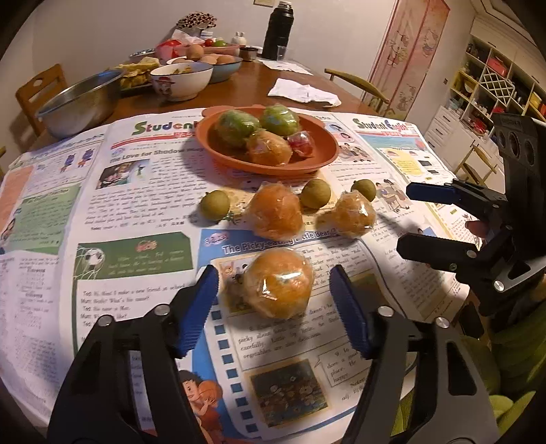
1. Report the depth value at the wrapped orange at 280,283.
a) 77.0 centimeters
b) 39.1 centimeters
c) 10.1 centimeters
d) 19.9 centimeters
c)
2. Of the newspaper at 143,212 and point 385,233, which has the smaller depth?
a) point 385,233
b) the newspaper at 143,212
b)
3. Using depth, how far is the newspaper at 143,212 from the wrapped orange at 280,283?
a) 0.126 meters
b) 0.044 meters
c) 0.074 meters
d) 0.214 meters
a)
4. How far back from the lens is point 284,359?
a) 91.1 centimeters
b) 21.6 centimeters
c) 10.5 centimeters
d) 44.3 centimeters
c)
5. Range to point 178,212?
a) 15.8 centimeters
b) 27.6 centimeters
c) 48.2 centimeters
a)
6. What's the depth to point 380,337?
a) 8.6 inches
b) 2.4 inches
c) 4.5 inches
b)
